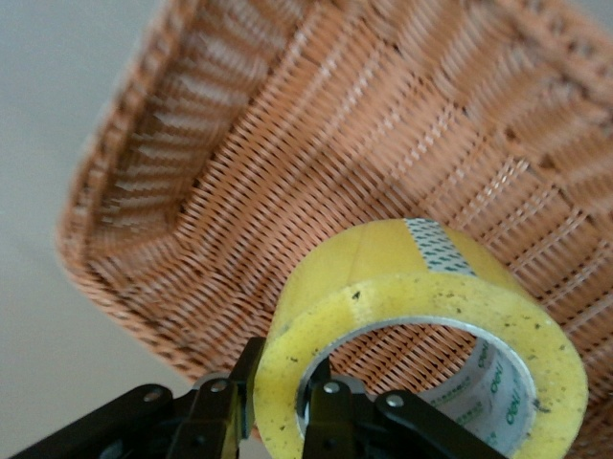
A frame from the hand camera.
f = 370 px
- How far away does the surface at (137, 332) sit from the point where this was shot?
- 21.0 centimeters
- How much distance separates the camera from the tape at (430, 296)?
- 10.8 centimeters
- For this image, determine the depth of the surface at (173, 229).
- 24.7 centimeters
